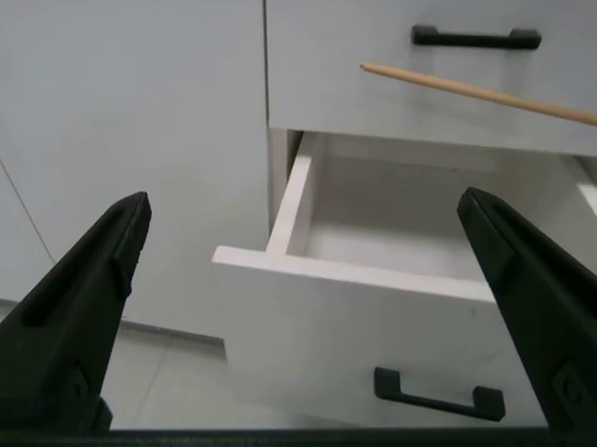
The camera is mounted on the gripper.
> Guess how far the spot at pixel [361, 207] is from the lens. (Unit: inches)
Roughly 24.4 inches.
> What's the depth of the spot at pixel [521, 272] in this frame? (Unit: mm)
Maybe 102 millimeters.
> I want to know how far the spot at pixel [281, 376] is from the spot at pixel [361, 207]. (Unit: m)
0.306 meters or so.
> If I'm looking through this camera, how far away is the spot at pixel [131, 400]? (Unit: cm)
About 71.2 centimeters from the camera.
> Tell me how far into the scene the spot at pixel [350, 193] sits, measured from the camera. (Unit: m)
Approximately 0.640 meters.
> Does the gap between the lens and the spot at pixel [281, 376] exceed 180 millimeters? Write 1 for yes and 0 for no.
1
